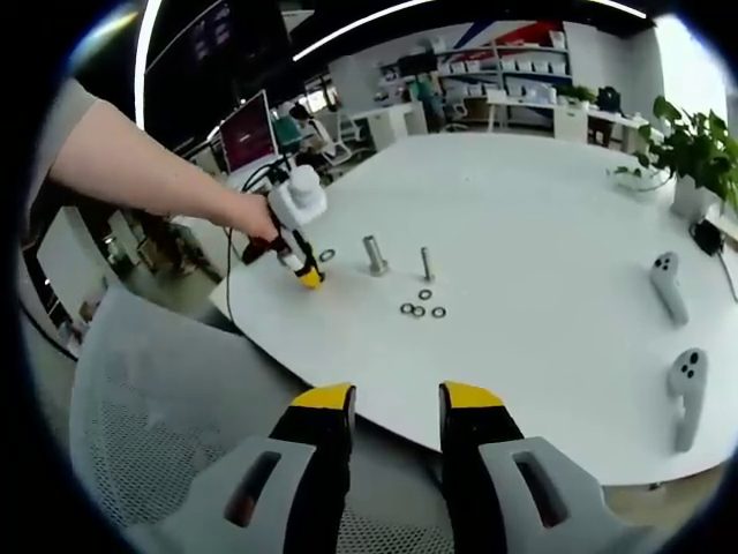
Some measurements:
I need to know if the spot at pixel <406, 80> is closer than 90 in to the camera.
nope
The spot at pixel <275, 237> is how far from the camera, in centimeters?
Looks like 31.4 cm.
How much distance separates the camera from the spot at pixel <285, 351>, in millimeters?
Around 336 mm.
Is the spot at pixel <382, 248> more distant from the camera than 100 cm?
nope
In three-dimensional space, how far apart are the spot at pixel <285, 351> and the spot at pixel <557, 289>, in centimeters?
I'd say 40.8 cm.
